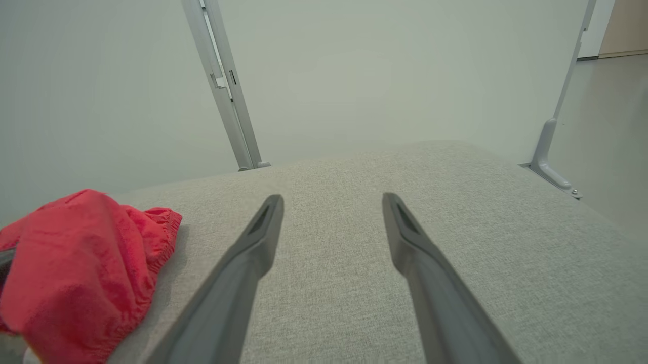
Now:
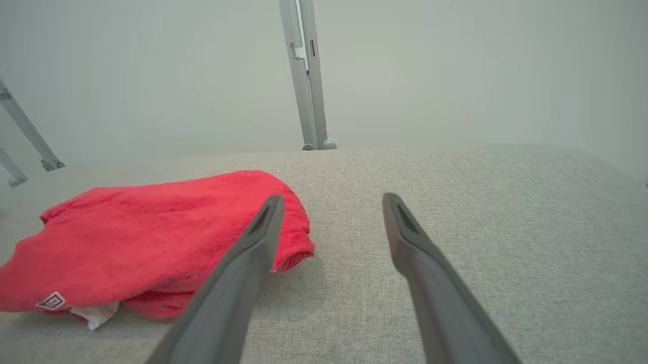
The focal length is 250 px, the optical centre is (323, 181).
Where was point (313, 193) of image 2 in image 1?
[242, 207]
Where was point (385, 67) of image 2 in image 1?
[302, 89]
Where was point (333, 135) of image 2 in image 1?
[266, 155]
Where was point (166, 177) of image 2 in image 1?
hidden
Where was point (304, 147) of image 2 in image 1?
[239, 170]
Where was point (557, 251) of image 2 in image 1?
[433, 216]
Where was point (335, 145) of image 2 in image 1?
[269, 164]
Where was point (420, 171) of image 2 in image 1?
[335, 174]
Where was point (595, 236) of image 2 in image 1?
[460, 201]
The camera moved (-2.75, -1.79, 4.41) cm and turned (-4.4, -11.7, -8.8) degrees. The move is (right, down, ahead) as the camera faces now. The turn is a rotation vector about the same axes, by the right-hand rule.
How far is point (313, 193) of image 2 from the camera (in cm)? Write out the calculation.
In image 1: (242, 207)
Lens distortion: small
Corrected for the turn = (242, 207) rotated by (4.4, 11.7, 8.8) degrees = (294, 179)
Shift in x = 294 - 313 = -19 px
Pixels from centre = 294 - 323 = -29 px
Depth = (focal length * move right - pixels from centre * move ahead) / shift = (250 * (-2.75) - (-29) * 4.41) / (-19) = (-687.5 - (-127.89)) / (-19) = -559.61 / (-19) = 29.5 cm
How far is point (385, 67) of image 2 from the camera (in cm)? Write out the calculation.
In image 1: (302, 89)
Lens distortion: small
Corrected for the turn = (302, 89) rotated by (4.4, 11.7, 8.8) degrees = (370, 67)
Shift in x = 370 - 385 = -15 px
Pixels from centre = 370 - 323 = 47 px
Depth = (focal length * move right - pixels from centre * move ahead) / shift = (250 * (-2.75) - 47 * 4.41) / (-15) = (-687.5 - 207.27) / (-15) = -894.77 / (-15) = 59.7 cm
